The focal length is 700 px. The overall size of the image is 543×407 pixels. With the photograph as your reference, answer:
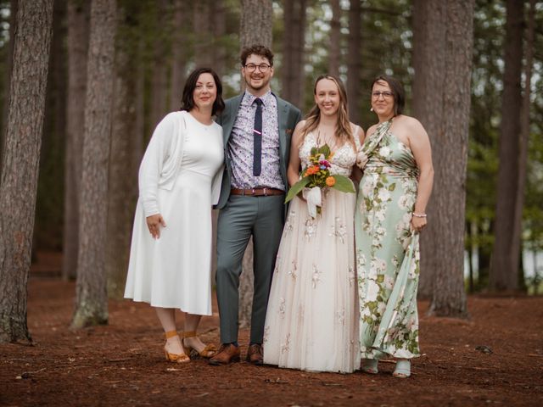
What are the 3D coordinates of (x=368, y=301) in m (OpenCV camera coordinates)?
(0.82, 0.82, 5.88)

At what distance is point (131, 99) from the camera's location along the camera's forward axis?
14195mm

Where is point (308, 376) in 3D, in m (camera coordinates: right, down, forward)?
(0.30, 1.42, 5.74)

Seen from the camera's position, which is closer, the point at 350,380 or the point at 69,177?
the point at 350,380

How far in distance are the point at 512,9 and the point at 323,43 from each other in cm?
947

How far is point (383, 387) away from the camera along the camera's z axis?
534 centimetres

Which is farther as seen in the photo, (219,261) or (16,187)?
(16,187)

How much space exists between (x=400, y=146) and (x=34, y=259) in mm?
20579

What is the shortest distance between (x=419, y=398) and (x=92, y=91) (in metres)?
7.36

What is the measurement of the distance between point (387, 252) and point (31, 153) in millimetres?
3958

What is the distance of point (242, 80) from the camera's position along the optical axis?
8.62 m

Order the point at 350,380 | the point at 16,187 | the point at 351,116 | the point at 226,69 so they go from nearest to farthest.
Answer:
1. the point at 350,380
2. the point at 16,187
3. the point at 351,116
4. the point at 226,69

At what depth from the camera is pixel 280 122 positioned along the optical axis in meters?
6.27

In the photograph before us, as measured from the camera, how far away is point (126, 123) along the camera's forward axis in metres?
14.0

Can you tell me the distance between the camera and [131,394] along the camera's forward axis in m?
4.95

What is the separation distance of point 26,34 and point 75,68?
9594mm

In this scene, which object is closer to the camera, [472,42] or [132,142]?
[472,42]

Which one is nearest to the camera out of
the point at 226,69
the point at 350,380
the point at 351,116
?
the point at 350,380

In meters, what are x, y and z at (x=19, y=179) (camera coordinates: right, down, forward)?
(-2.67, -0.26, 7.39)

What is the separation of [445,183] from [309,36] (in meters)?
19.8

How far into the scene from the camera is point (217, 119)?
21.4ft

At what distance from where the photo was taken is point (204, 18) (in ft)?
60.3

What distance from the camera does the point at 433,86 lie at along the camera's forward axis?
12594 millimetres
